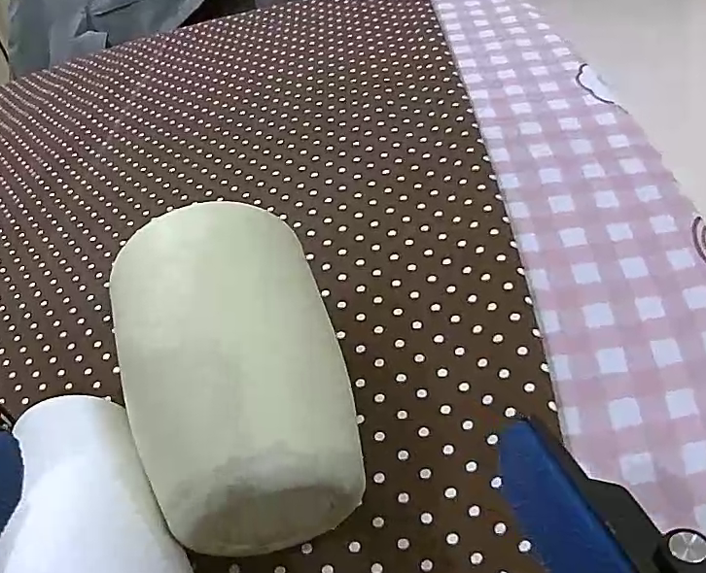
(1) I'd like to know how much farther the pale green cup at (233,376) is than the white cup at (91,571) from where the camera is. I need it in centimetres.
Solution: 3.8
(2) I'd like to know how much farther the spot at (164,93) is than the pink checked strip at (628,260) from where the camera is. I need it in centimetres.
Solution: 21.3
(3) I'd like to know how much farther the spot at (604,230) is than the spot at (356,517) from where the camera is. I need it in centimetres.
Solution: 7.2
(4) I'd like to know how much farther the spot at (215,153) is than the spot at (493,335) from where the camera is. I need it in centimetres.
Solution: 14.3
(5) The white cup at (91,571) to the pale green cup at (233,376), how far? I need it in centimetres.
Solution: 6.7
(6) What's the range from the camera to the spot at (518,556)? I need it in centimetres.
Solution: 17.4
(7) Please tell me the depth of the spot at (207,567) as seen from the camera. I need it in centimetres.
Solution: 19.0
